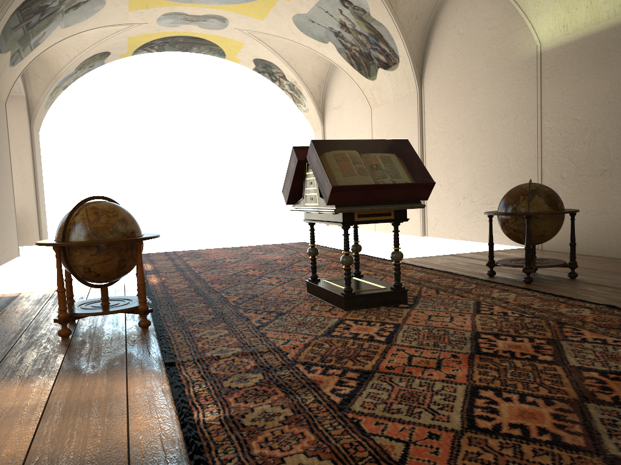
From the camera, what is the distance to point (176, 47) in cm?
2154

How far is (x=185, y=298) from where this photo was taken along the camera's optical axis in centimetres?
727

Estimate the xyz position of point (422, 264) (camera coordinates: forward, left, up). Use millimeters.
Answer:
(9835, -2058, -386)

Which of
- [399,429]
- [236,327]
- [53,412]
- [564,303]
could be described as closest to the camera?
[399,429]

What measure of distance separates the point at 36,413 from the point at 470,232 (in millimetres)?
11825

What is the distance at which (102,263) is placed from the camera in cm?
556

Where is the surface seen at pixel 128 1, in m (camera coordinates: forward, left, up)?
(15.62, 5.28, 7.03)

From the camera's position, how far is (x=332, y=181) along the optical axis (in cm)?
566

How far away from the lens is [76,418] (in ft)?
11.1

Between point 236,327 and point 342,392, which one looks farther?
point 236,327

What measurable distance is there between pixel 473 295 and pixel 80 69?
60.9 feet

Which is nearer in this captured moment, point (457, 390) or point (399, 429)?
point (399, 429)

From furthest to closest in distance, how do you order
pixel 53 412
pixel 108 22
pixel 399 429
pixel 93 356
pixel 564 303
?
pixel 108 22, pixel 564 303, pixel 93 356, pixel 53 412, pixel 399 429

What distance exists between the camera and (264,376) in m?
3.97

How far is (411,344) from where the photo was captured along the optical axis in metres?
4.63

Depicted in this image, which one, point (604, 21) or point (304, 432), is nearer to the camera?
point (304, 432)

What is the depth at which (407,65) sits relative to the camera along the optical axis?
15258mm

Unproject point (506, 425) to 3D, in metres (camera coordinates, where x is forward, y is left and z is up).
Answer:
(2.97, -1.08, -1.01)

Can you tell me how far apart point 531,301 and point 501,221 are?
6.28 ft

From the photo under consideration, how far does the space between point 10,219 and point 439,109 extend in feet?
38.9

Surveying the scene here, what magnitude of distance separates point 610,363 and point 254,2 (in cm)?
1555

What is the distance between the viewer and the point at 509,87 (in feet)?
39.3

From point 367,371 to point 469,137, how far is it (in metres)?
10.7
